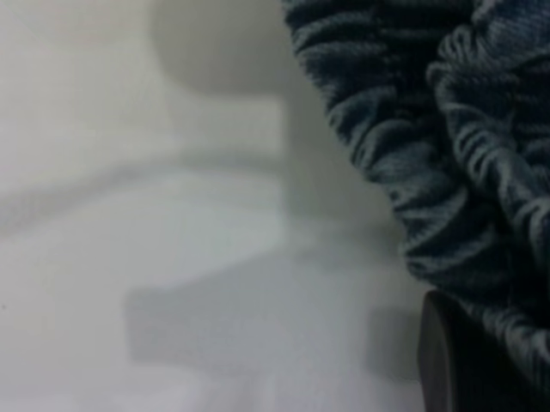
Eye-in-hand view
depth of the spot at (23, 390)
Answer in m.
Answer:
0.130 m
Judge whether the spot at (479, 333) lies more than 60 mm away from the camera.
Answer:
Yes
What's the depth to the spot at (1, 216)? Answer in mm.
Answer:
124 mm
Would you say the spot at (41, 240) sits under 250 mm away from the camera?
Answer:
Yes
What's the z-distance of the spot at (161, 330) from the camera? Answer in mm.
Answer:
131 mm
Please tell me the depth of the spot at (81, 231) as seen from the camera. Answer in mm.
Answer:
126 mm
